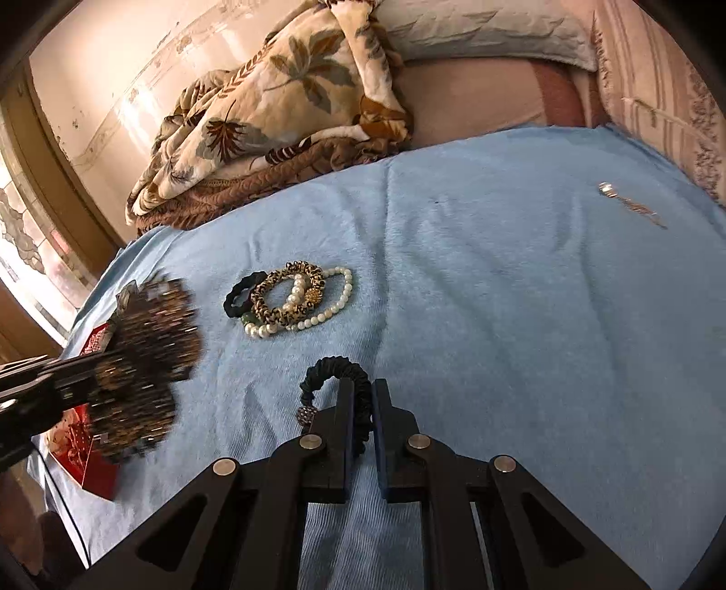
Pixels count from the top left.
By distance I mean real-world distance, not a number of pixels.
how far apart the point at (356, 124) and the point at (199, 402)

The point at (356, 124) and the point at (199, 402) sit about 18.2 inches from each other.

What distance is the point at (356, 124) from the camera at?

The camera is separated from the point at (356, 124) by 15.6 inches.

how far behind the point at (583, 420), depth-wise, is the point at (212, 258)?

Subtracting the depth of the point at (583, 420) from that of the point at (212, 258) gives 10.4 inches.

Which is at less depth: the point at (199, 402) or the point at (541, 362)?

Weighing the point at (199, 402) against the point at (541, 362) for camera distance, the nearer is the point at (541, 362).

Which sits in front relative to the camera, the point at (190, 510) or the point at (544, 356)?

Between the point at (544, 356) and the point at (190, 510), the nearer to the camera turns out to be the point at (190, 510).

